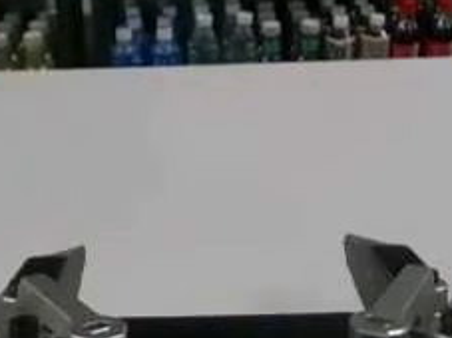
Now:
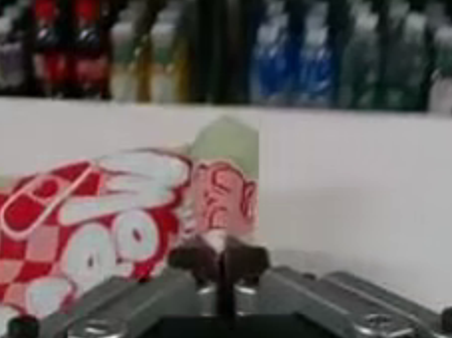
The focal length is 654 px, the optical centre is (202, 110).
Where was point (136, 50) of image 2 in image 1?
[12, 56]
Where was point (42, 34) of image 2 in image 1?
out of view
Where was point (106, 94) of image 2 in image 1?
out of view
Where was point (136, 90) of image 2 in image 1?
hidden
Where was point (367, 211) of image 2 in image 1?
[110, 118]
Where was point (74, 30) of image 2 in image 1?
out of view
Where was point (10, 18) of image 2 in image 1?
out of view
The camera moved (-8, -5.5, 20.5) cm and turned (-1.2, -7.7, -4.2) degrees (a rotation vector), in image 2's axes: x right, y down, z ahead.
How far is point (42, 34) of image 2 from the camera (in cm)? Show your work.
Same point in image 1: out of view, so can't triangulate
Estimated depth ~ 116.1 cm
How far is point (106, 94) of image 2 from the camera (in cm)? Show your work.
Same point in image 1: out of view, so can't triangulate
Estimated depth ~ 120.2 cm
